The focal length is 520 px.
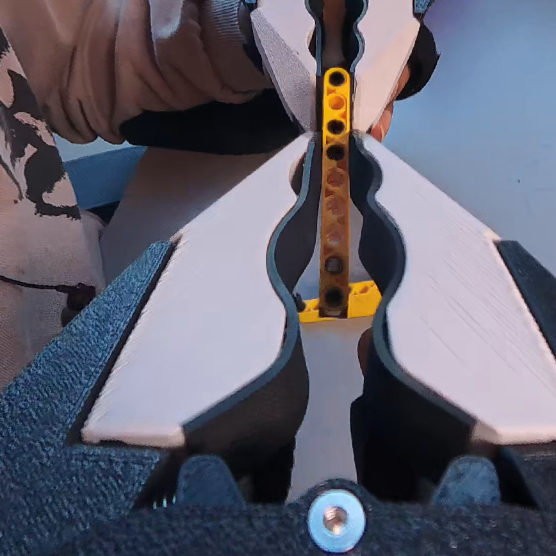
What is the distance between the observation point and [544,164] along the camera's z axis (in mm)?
269

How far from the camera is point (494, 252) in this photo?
0.088 m

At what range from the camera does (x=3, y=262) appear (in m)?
0.257

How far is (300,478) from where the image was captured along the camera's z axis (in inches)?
8.32

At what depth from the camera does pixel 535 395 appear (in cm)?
6.8

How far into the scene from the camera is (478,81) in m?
0.339

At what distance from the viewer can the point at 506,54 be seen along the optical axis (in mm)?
349

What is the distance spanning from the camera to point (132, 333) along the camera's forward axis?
8.2 centimetres
